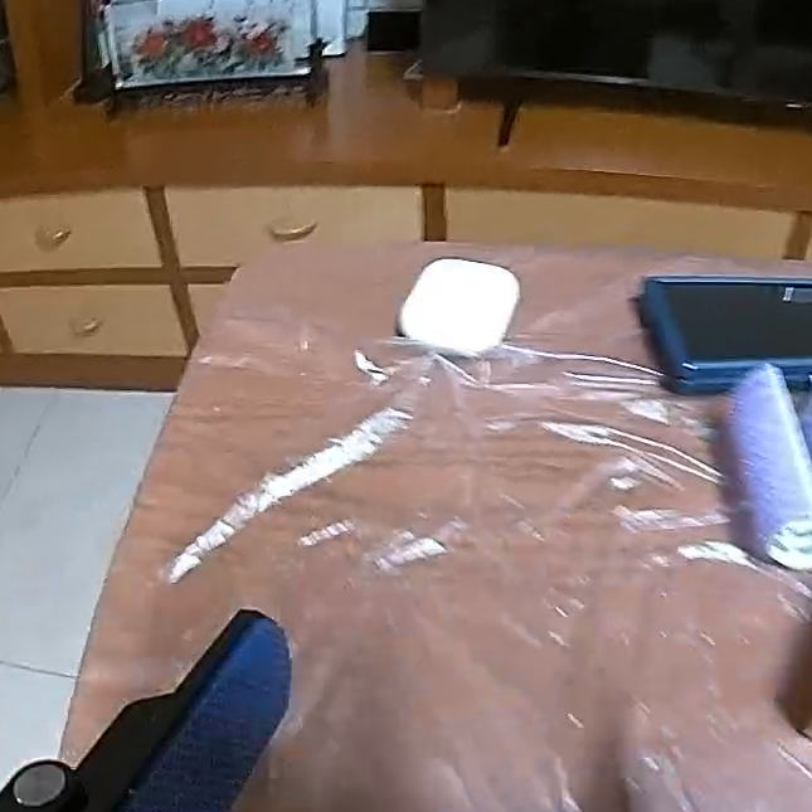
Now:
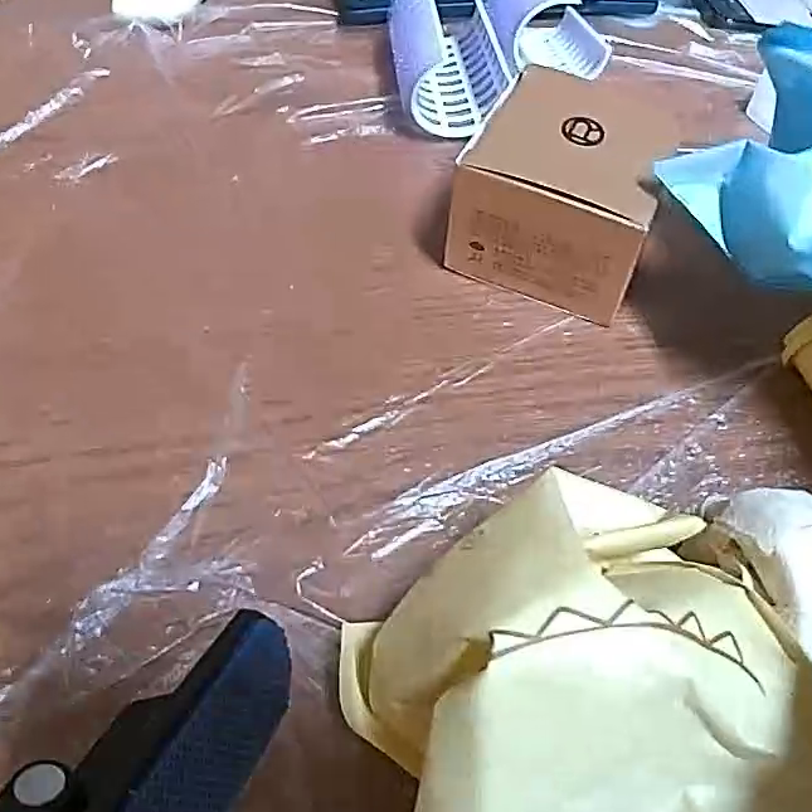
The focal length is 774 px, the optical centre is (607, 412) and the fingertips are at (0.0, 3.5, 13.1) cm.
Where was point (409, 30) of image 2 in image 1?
[760, 439]
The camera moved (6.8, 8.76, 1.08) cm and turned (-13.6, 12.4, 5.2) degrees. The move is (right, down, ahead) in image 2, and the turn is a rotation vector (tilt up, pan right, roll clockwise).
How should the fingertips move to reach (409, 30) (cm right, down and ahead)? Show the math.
In image 1: (760, 439)
Lens distortion: too large to triangulate
Depth by eye ≈ 25.6 cm
Right of the camera ≈ -7.3 cm
Down from the camera ≈ -14.2 cm
Offset = (right, down, depth) − fingertips = (-7.3, -14.2, 25.6) − (0.0, 3.5, 13.1) = (-7.3, -17.7, 12.5) cm
Would the fingertips close on that exact spot? no
